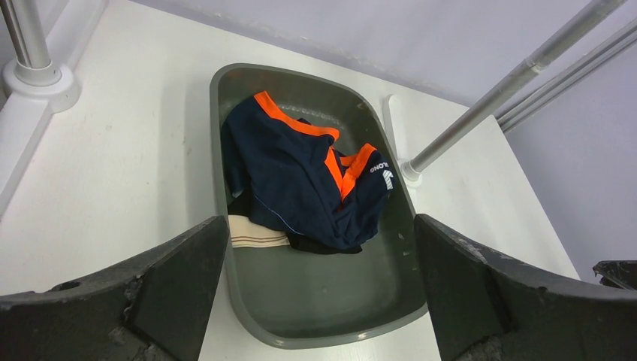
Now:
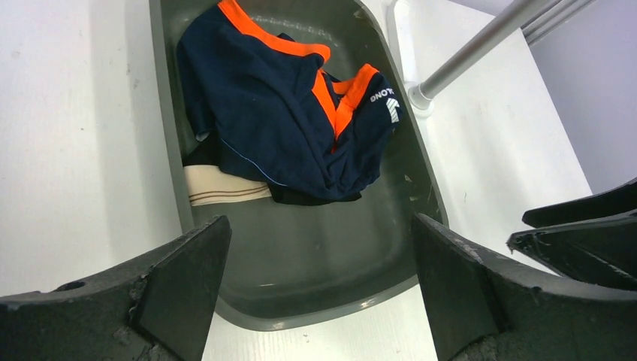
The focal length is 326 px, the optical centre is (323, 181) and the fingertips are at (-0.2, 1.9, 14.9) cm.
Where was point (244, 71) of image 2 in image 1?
[273, 145]
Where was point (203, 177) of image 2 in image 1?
[236, 224]
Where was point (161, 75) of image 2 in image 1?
[215, 145]
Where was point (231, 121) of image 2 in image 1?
[262, 182]
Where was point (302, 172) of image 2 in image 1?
[316, 224]
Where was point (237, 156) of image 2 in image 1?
[266, 209]
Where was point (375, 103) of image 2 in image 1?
[373, 173]
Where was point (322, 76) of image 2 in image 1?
[332, 151]
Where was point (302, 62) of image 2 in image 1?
[317, 140]
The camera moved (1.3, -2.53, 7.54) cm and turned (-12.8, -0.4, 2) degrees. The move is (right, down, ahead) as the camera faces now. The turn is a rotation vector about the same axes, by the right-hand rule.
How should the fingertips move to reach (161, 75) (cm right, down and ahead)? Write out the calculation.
Match in image 1: (215, 145)
Lens distortion: small
Without the rotation = (215, 145) rotated by (12.8, 0.4, -2) degrees = (210, 72)
Parallax in x = 210 - 161 = 49 px
Pixels from centre = 210 - 323 = -113 px
Depth = (focal length × move right - pixels from centre × move ahead) / parallax = (326 × 1.3 - (-113) × 7.54) / 49 = (423.8 - (-852.02)) / 49 = 1275.82 / 49 = 26.0 cm
Right of the camera ≈ -13.1 cm
Down from the camera ≈ -8.6 cm
Offset = (right, down, depth) - fingertips = (-13.1, -8.6, 26.0) - (-0.2, 1.9, 14.9) = (-12.9, -10.5, 11.1) cm
Between the fingers? no
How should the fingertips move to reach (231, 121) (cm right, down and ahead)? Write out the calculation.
Match in image 1: (262, 182)
Lens distortion: small
Without the rotation = (262, 182) rotated by (12.8, 0.4, -2) degrees = (262, 110)
Parallax in x = 262 - 231 = 31 px
Pixels from centre = 262 - 323 = -61 px
Depth = (focal length × move right - pixels from centre × move ahead) / parallax = (326 × 1.3 - (-61) × 7.54) / 31 = (423.8 - (-459.94)) / 31 = 883.74 / 31 = 28.5 cm
Right of the camera = (x - centre x) × depth / focal length = (231 - 323) × 28.5 / 326 = -8.0 cm
Down from the camera = (y - centre y) × depth / focal length = (121 - 181) × 28.5 / 326 = -5.2 cm
Offset = (right, down, depth) - fingertips = (-8.0, -5.2, 28.5) - (-0.2, 1.9, 14.9) = (-7.8, -7.1, 13.6) cm
Between the fingers? no
